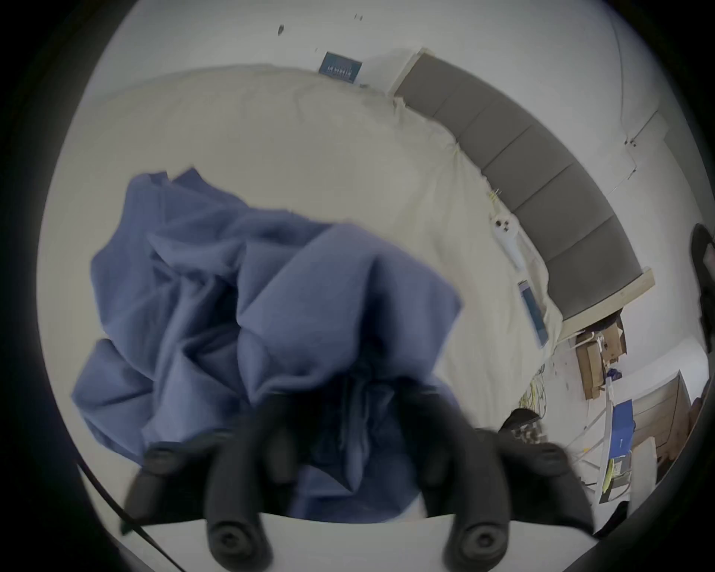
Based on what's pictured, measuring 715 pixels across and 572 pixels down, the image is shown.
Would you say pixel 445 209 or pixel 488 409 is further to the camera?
pixel 445 209

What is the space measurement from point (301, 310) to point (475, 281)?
285 millimetres

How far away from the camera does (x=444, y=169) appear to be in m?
0.406

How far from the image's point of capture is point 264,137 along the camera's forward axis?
0.222m

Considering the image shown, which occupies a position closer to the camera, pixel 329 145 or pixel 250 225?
pixel 250 225

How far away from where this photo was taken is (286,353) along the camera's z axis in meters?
0.083

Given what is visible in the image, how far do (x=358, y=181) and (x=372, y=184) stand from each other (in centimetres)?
2.2

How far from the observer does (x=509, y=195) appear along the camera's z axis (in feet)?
1.483

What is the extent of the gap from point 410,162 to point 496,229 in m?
0.238

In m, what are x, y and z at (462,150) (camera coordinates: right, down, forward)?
(0.336, -0.441, 0.536)

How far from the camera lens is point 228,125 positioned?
0.204 metres

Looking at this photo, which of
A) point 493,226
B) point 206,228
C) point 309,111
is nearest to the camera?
point 206,228

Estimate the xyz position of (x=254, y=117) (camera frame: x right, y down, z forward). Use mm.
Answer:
(-162, -263, 233)

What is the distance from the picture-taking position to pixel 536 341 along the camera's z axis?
0.318 metres

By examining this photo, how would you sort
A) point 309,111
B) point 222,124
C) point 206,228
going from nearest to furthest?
point 206,228
point 222,124
point 309,111

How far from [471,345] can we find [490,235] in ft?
0.892

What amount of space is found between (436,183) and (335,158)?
0.653ft

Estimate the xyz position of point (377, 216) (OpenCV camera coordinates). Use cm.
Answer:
(2.2, -8.3, 24.2)

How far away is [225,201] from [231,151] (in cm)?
10.1

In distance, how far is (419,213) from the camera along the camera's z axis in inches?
11.14

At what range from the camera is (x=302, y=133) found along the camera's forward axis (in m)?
0.258

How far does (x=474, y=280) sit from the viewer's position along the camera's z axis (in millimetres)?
284
